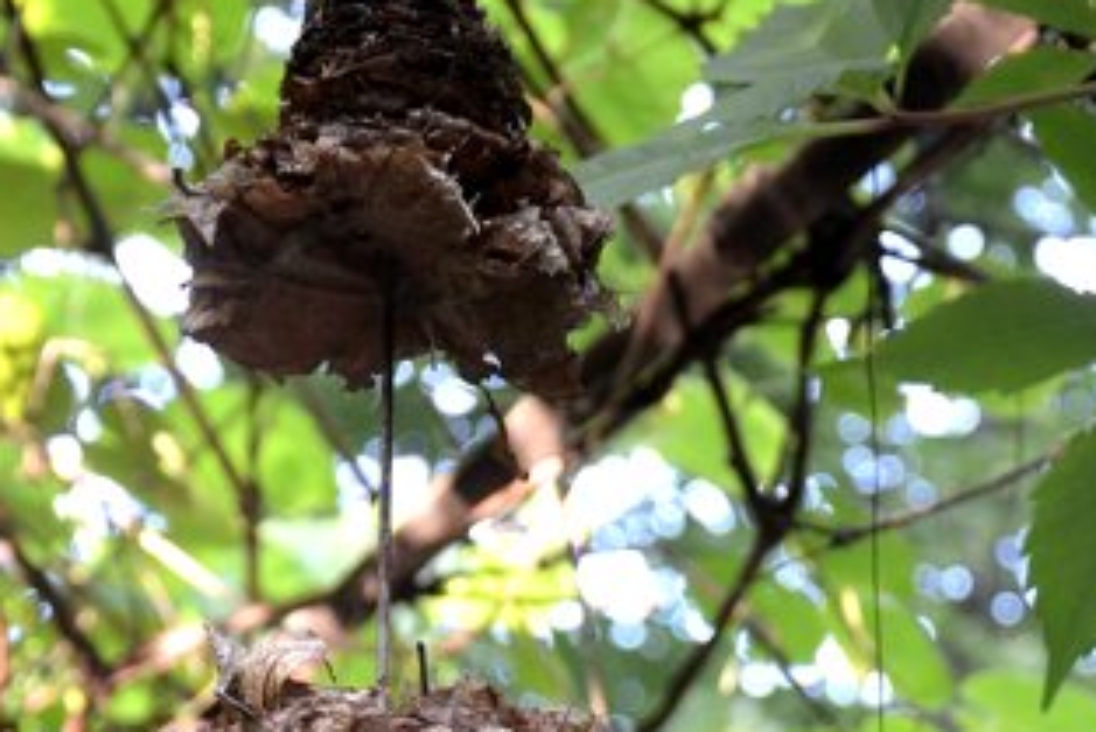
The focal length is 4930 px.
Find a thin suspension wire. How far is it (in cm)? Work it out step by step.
Pixel: (386, 502)
Edges: (383, 698), (390, 281)
Size in the image = sqrt((390 - 383)^2 + (698 - 281)^2) = 417 px
Physical size: about 11.3 cm
Depth = focal length * physical size / size in the image = 4930 * 11.3 / 417 = 133.6 cm
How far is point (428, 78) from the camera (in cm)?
133.8
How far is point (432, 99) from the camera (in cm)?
133.7
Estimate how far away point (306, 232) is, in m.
1.325
